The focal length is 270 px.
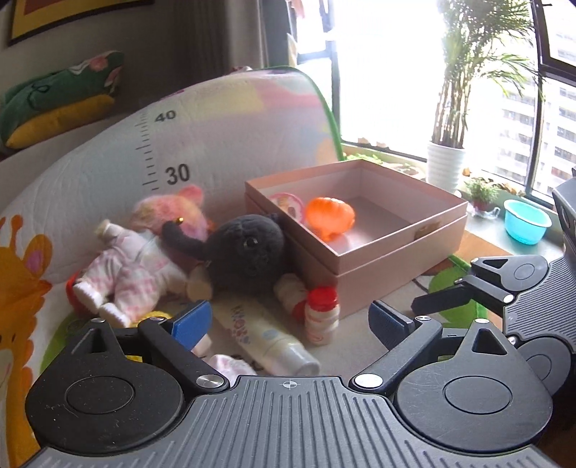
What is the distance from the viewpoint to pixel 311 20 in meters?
2.074

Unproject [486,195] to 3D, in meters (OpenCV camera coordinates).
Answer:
(1.341, -0.291, 1.455)

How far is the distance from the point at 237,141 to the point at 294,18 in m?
2.951

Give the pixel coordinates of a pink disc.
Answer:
(288, 203)

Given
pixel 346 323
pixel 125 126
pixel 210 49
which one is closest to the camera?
pixel 346 323

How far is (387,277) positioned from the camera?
0.745 ft

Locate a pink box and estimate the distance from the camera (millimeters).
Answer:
(381, 259), 211 millimeters

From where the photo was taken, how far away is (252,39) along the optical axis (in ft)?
1.924

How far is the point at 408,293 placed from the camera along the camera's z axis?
0.242 m

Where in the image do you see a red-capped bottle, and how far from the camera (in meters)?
(322, 315), 0.184 meters

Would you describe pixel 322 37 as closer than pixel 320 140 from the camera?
No

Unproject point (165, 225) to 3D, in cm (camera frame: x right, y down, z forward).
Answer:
(-11.5, -1.2, 23.3)

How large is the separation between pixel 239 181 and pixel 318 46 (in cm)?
282.4

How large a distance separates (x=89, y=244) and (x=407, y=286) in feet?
1.260

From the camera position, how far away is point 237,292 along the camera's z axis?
9.49 inches

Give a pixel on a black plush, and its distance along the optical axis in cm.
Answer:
(248,250), 21.1 cm

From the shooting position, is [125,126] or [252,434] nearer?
[252,434]

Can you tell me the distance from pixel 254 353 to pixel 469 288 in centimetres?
17.0

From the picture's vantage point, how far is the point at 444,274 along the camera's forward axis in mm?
260

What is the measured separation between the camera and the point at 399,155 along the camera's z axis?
7.086ft

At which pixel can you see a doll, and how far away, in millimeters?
(133, 268), 206 millimeters

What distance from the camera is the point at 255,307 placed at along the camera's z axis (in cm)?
22.1

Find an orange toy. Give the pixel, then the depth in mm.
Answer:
(329, 215), 306 mm
